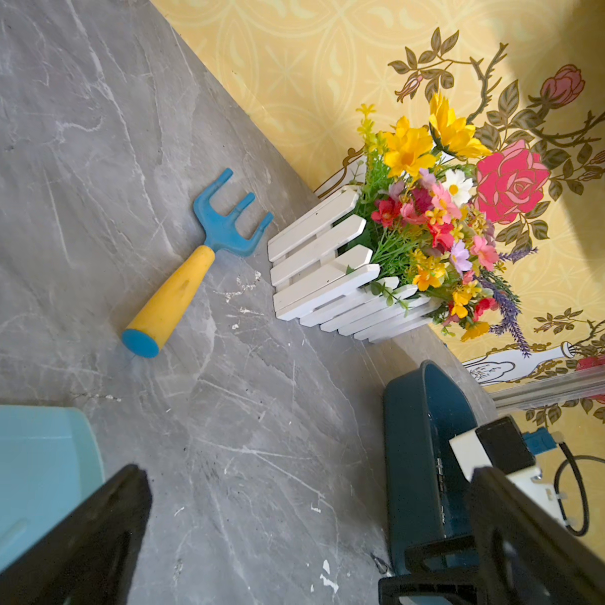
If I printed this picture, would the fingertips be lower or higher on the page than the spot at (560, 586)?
Higher.
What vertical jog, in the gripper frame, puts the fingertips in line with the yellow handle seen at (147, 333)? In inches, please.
Down 1.1 in.
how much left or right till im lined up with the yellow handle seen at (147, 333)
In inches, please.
Left 3.9 in.
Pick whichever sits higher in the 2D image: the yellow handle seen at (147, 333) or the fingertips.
The yellow handle seen at (147, 333).
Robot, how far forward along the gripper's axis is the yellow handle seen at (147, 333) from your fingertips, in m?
0.117 m.
